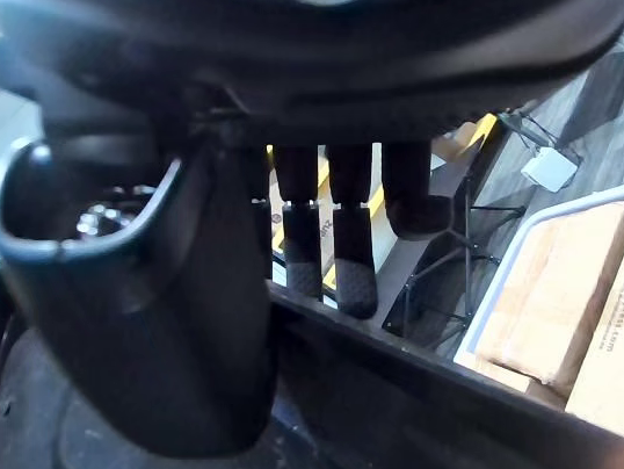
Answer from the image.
Of the point at <115, 216> and the point at <11, 402>, the one in front from the camera's view is the point at <115, 216>.
The point at <411, 408> sits 2.9 inches from the camera.
The depth of the point at <346, 294> is 5.1 inches.
Seen from the camera, the point at <259, 434> lies at a depth of 3.4 inches.
Seen from the camera, the point at <242, 275> lies at a depth of 2.6 inches.
The Euclidean distance from the point at <346, 294> to the point at <476, 102> measures 3.4 inches.
